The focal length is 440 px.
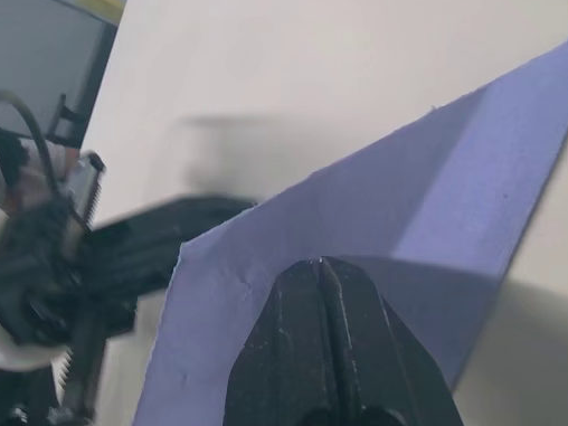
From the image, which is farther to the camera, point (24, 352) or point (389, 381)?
point (24, 352)

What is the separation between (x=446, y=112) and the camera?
11.1 centimetres

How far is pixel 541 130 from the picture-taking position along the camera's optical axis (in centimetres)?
9.4

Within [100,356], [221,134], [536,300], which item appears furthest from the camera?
[221,134]

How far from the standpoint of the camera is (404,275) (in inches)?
4.03

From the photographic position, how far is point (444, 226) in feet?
0.33

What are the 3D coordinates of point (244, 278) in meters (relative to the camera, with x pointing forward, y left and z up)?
(0.114, 0.010, -0.017)

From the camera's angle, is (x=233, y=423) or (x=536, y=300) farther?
(x=536, y=300)

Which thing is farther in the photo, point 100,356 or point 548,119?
point 100,356

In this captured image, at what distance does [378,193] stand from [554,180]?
3.9 centimetres

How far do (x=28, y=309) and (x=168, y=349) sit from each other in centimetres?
7.1

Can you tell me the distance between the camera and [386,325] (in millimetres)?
69

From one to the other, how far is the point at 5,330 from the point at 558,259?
0.17 m

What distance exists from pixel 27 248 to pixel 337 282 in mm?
123

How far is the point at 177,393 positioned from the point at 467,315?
0.243ft

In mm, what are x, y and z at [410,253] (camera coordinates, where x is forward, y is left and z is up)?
(103, -30, -10)

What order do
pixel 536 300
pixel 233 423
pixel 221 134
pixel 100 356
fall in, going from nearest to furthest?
pixel 233 423, pixel 536 300, pixel 100 356, pixel 221 134

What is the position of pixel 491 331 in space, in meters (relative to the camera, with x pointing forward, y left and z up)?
(0.090, -0.043, -0.025)

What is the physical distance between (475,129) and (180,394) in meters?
0.10

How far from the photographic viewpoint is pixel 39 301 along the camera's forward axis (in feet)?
0.51

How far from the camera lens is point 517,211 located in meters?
0.09

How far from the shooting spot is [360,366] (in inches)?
2.40

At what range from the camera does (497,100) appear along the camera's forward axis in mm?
102
